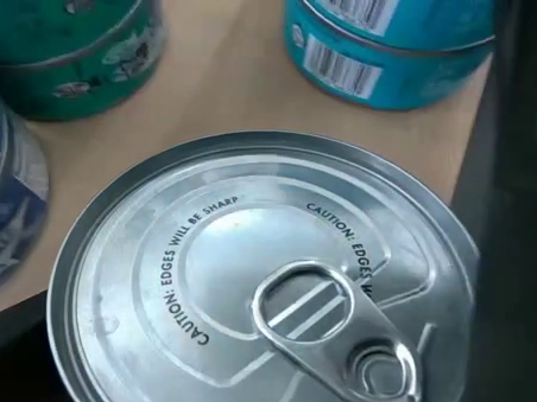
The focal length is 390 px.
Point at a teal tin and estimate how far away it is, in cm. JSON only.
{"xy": [386, 52], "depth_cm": 12.8}
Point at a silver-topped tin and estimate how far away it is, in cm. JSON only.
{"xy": [244, 310], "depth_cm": 7.8}
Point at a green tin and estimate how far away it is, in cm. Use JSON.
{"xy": [65, 59], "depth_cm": 13.5}
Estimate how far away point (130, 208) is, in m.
0.09
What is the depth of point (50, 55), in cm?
13.1
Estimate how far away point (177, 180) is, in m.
0.09
